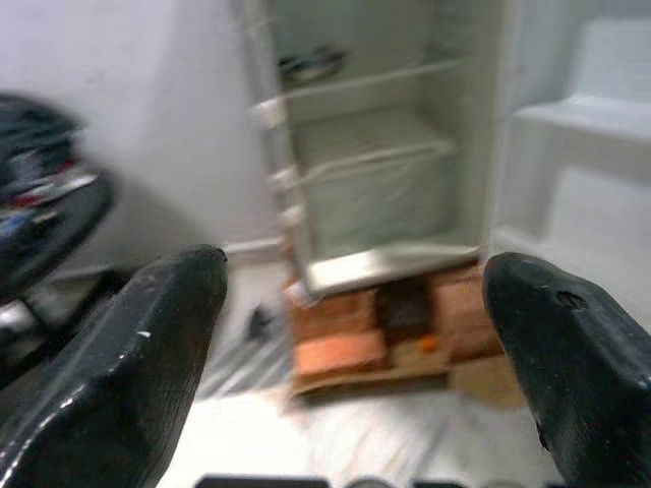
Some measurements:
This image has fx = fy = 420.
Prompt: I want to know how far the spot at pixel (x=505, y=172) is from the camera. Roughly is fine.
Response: Estimated at 26 inches.

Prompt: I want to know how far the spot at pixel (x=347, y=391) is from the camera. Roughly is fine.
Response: Estimated at 37 inches.

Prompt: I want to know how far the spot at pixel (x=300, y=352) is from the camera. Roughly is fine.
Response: Estimated at 38 inches.

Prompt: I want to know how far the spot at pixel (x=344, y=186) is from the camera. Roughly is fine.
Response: Estimated at 34 inches.

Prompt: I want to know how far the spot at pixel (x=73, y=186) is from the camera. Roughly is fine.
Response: Estimated at 37 inches.

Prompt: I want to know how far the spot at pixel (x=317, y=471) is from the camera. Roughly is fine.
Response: Estimated at 32 inches.

